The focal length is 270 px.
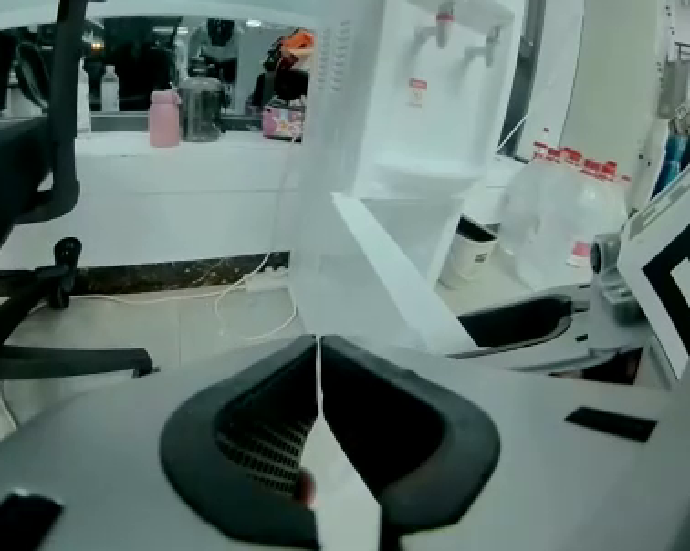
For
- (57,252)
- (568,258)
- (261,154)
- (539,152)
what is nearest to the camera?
(57,252)

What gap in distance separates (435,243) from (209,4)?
37.15 inches

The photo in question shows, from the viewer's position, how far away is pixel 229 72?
71.3 cm

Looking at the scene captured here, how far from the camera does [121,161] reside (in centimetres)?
43.2

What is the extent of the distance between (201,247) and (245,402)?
0.663 m

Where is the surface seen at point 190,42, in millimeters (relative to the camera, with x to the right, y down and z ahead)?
(-495, -727, 591)

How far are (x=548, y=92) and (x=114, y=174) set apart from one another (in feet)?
6.364

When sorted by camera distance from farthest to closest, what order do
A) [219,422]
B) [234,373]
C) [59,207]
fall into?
[59,207] → [234,373] → [219,422]

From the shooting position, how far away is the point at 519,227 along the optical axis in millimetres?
1105

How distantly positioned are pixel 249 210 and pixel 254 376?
0.625 meters

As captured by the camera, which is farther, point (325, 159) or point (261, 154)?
point (261, 154)

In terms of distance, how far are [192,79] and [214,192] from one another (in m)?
0.309

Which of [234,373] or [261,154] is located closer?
[234,373]

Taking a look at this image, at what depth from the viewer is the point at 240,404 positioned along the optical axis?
0.238 ft

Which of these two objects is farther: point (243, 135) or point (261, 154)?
point (243, 135)

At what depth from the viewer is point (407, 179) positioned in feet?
1.247

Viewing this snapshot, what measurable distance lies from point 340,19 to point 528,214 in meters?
1.074

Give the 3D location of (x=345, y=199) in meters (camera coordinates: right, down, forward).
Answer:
(0.002, -0.106, 0.380)

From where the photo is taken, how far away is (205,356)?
1.841ft

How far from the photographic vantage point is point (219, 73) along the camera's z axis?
70.7 cm

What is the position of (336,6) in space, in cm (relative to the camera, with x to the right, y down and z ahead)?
(-0.2, -44.0, 31.8)

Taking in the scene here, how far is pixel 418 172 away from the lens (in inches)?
14.65

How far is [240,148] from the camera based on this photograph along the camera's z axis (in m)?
0.571
